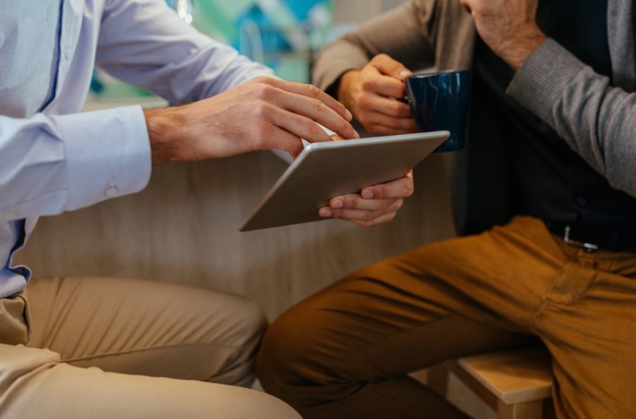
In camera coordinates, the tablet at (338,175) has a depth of 98.1 centimeters.
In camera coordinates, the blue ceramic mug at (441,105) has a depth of 108.5 centimeters.
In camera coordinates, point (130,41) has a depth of 130.6 centimeters.
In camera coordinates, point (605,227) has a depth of 120.8 centimeters.
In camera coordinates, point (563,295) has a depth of 117.8 centimeters.
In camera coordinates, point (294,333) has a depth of 126.4 centimeters.
